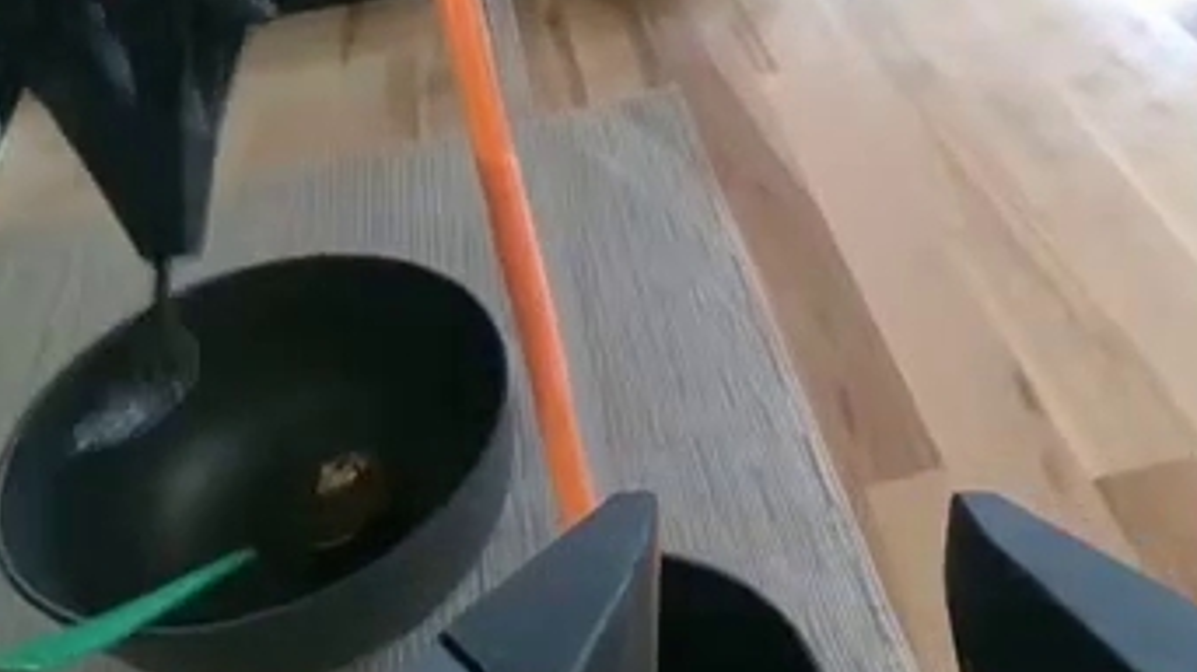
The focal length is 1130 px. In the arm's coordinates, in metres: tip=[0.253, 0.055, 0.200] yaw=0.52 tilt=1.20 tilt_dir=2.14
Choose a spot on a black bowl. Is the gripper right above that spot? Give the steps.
Black bowl: pixel (351, 344)
Spot straight below the gripper: below the picture
Error right in the picture ≈ -0.160 m
Error up in the picture ≈ 0.224 m
Picture right, in the arm's axes = (cos(yaw), sin(yaw)) = (cos(0.52), sin(0.52)) = (0.868, 0.497)
Picture up, in the arm's axes = (-sin(yaw), cos(yaw)) = (-0.497, 0.868)
Move = error right × picture right + error up × picture up = -0.160 × (0.868, 0.497) + 0.224 × (-0.497, 0.868) = (-0.250, 0.115) m
New position = tip + move = (0.253, 0.055) + (-0.250, 0.115) = (0.003, 0.170) m
Length of the move = √((-0.250)² + 0.115²) = 0.275 m
Lined up (within 0.02 m)? 0.275 ≥ 0.02, so no
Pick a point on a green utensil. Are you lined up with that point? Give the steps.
Green utensil: pixel (64, 649)
Spot straight below the gripper: below the picture
Error right in the picture ≈ -0.181 m
Error up in the picture ≈ 0.078 m
Picture right, in the arm's axes = (cos(yaw), sin(yaw)) = (cos(0.52), sin(0.52)) = (0.868, 0.497)
Picture up, in the arm's axes = (-sin(yaw), cos(yaw)) = (-0.497, 0.868)
Move = error right × picture right + error up × picture up = -0.181 × (0.868, 0.497) + 0.078 × (-0.497, 0.868) = (-0.196, -0.022) m
New position = tip + move = (0.253, 0.055) + (-0.196, -0.022) = (0.057, 0.033) m
Length of the move = √((-0.196)² + (-0.022)²) = 0.197 m
Lined up (within 0.02 m)? 0.197 ≥ 0.02, so no
